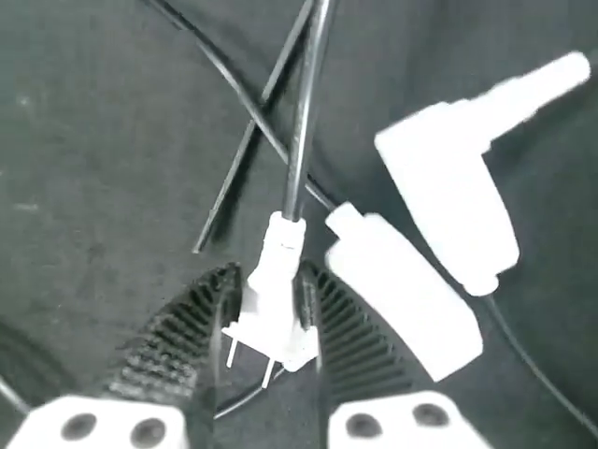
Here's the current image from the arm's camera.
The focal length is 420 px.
(1) How much distance lies between the thinner black lead at x=250, y=131 and the black table cloth at x=94, y=140, point to point? Round it. Reply in plain English.
Solution: The real-world distance between the thinner black lead at x=250, y=131 and the black table cloth at x=94, y=140 is approximately 6 cm.
(2) Tell me how far into the scene the black table cloth at x=94, y=140 sits, measured from the camera. Round it. Reply in plain English.
Solution: The camera's distance to the black table cloth at x=94, y=140 comes out to 16 cm.
(3) Is it the small white two-prong plug at x=276, y=267 or the thinner black lead at x=250, y=131 that's closer to the camera? Reply in plain English.
Solution: The nearer to the camera, of the small white two-prong plug at x=276, y=267 and the thinner black lead at x=250, y=131, is the small white two-prong plug.
(4) distance from camera to the oblong white block at x=402, y=299? Round it. Reply in plain English.
Solution: The oblong white block at x=402, y=299 sits 12 cm from the camera.
(5) What's the depth to pixel x=590, y=251? Round it. Reply in plain English.
Solution: From where the picture was taken, pixel x=590, y=251 is about 14 cm away.
